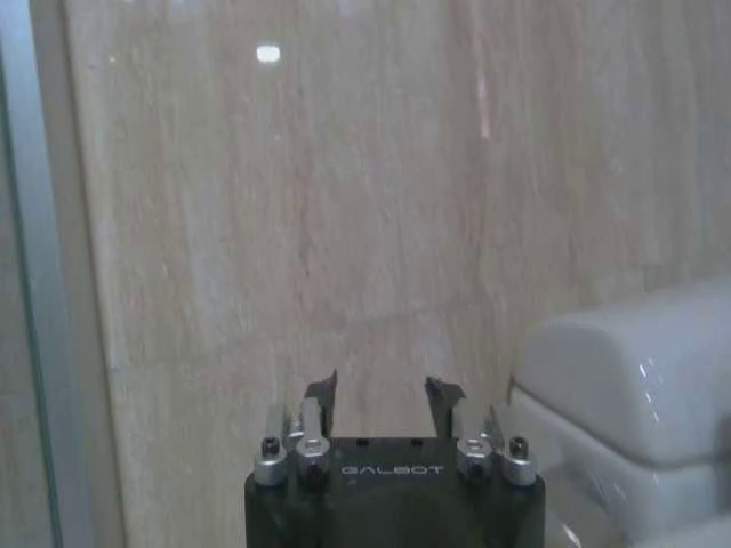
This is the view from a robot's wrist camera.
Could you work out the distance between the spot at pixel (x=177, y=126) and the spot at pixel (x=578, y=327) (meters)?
They're about 0.360 meters apart.
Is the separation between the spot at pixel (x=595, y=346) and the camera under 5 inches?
No
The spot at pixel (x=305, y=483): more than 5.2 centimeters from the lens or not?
Yes
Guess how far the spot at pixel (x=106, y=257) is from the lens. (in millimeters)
I'd estimate 309 millimeters.
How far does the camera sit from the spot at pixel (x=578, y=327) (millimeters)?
Maybe 294 millimeters.
